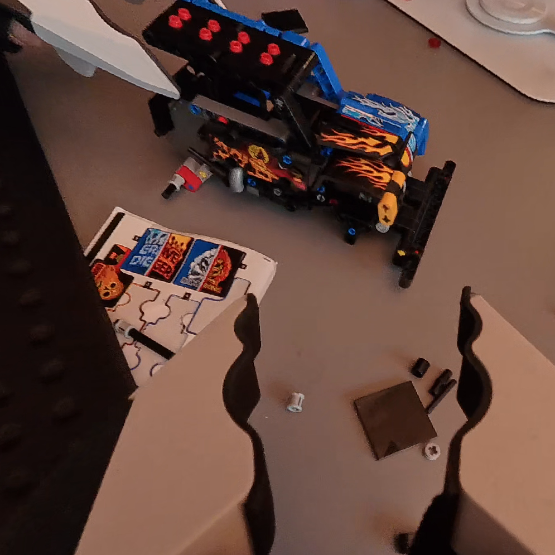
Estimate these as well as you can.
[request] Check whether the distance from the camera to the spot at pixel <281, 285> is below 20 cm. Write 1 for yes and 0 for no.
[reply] 0
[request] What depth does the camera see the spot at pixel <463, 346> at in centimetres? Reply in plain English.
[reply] Its depth is about 11.8 cm.
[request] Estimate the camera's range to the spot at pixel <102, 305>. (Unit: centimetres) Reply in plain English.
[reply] Estimated at 25.5 cm.
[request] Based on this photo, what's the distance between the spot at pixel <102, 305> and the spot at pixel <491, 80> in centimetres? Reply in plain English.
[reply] My estimate is 33.9 cm.
